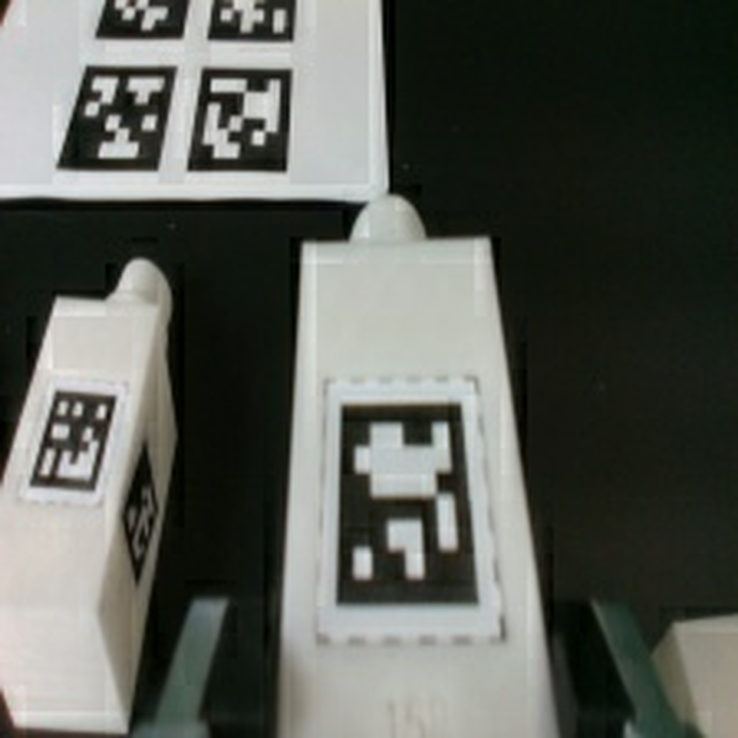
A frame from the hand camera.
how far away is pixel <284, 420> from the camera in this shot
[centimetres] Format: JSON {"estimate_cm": 20.6}
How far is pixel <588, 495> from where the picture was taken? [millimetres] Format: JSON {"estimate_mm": 199}
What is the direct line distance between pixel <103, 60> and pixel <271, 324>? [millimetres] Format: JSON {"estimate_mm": 144}
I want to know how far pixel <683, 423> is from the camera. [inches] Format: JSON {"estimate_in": 8.4}
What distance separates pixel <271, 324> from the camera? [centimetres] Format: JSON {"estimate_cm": 22.3}
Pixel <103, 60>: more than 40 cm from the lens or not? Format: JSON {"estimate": false}
